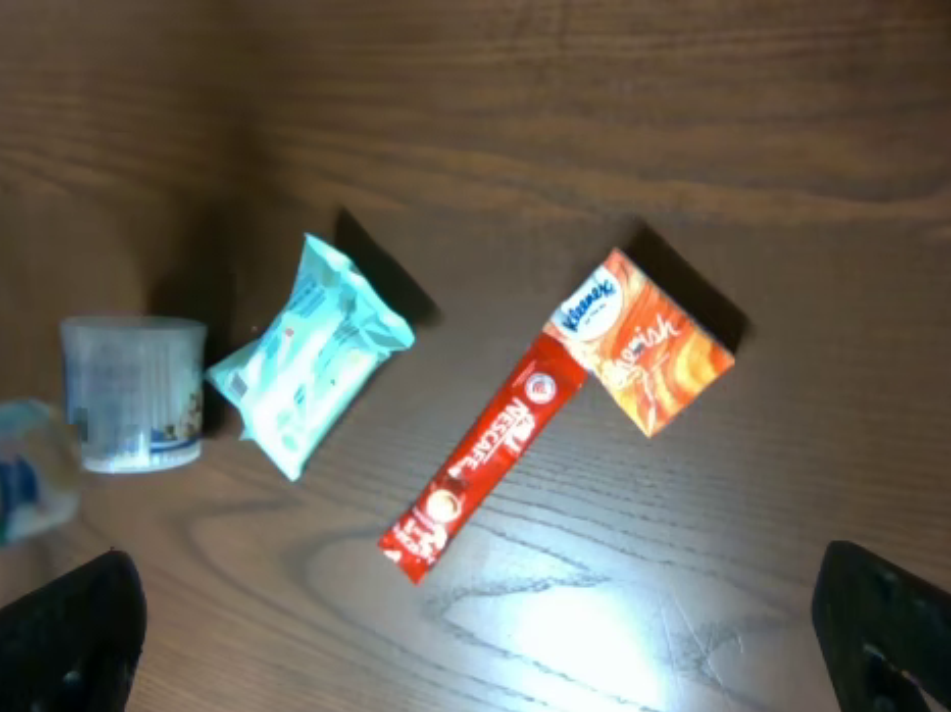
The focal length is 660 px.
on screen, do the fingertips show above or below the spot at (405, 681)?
Above
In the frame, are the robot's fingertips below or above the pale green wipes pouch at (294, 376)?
Below
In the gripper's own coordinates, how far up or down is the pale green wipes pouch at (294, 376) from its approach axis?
Down 8.8 cm
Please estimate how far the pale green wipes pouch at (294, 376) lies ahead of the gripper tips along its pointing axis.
25.9 cm
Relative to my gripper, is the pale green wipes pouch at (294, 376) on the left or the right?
Left
